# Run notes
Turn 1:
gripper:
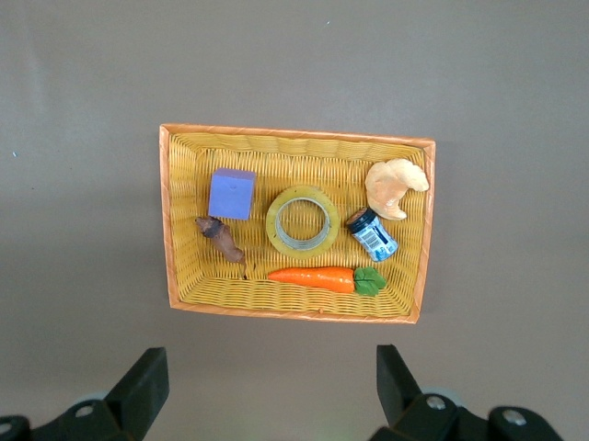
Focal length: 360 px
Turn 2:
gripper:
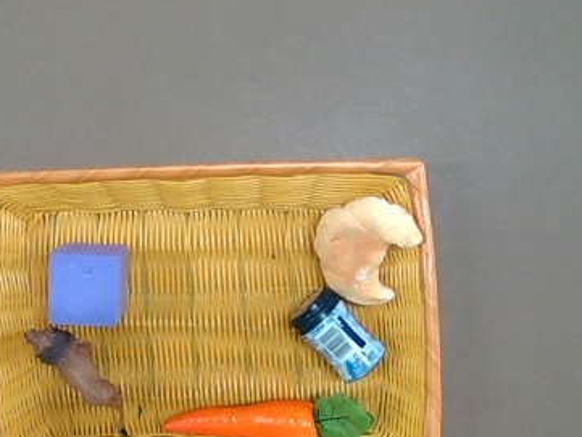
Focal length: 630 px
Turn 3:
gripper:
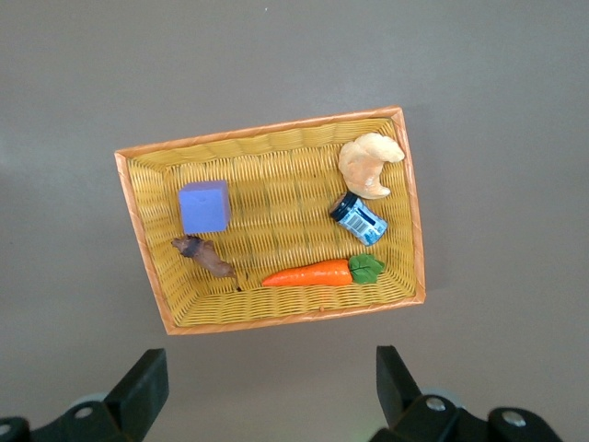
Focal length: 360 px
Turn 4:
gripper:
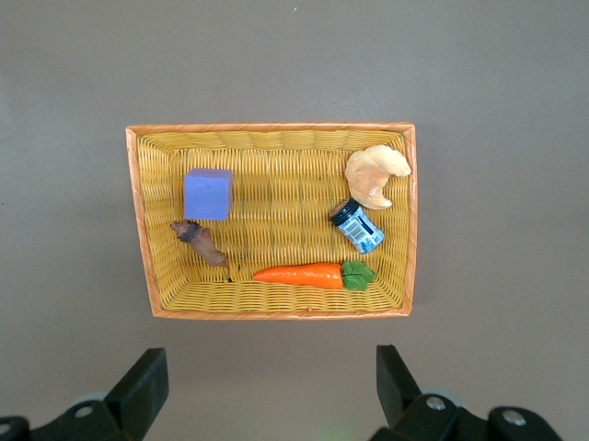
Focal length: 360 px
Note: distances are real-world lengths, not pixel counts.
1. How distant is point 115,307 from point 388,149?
about 512 millimeters
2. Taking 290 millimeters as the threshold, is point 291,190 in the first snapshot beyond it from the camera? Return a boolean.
true
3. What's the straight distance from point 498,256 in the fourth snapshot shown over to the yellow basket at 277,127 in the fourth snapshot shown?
about 413 millimeters
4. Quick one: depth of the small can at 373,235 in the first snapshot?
about 546 millimeters
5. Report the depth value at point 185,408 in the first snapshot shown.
about 666 millimeters
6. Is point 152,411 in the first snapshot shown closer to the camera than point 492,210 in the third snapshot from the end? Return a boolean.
true
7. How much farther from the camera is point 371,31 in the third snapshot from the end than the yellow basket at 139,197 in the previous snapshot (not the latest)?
95 millimeters
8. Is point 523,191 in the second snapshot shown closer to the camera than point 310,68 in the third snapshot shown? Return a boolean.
false
